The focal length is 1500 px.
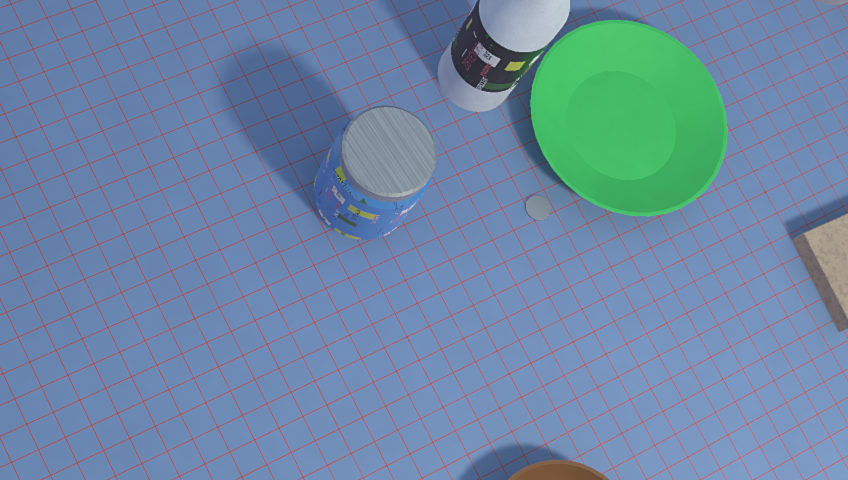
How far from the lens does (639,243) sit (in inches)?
45.90

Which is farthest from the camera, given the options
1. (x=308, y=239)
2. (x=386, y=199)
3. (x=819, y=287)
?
(x=819, y=287)

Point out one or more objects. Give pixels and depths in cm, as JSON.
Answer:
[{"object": "jar", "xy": [375, 172], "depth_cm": 101.9}, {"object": "plate", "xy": [629, 118], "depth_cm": 119.1}]

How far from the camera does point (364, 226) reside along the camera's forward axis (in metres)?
1.073

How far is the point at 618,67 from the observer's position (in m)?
1.201

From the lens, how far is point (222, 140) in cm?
110.5

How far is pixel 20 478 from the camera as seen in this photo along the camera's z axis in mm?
1001

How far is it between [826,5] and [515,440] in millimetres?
479

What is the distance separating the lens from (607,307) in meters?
1.143

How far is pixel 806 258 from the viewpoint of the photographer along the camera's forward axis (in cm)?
119.0

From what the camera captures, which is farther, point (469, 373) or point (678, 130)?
point (678, 130)

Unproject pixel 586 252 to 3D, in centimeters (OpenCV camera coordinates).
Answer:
(12.5, 1.0, 115.2)

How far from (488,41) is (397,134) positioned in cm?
9.8

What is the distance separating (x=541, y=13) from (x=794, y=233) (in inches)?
12.72

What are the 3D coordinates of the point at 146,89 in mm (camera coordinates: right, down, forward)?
(-205, -111, 1102)

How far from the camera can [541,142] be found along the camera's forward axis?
1.144 m

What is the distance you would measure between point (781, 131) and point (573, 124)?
18.3 cm

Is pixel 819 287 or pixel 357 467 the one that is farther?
pixel 819 287
